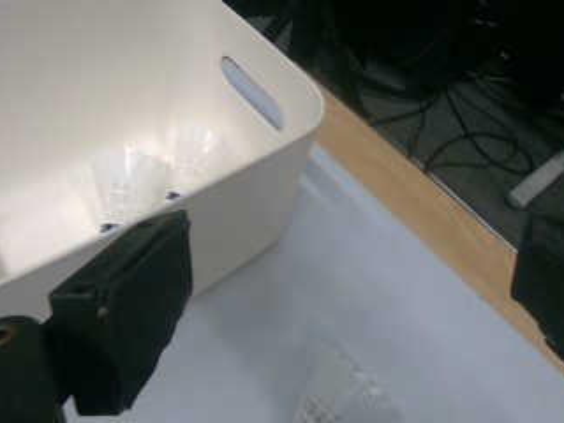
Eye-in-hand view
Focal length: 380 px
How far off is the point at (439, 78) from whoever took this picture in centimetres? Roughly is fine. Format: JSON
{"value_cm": 153}
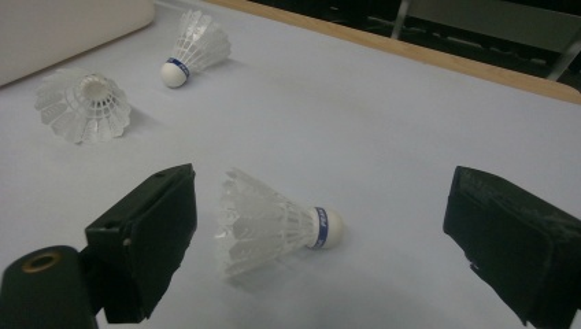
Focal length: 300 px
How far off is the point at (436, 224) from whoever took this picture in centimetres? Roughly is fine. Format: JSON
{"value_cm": 22}
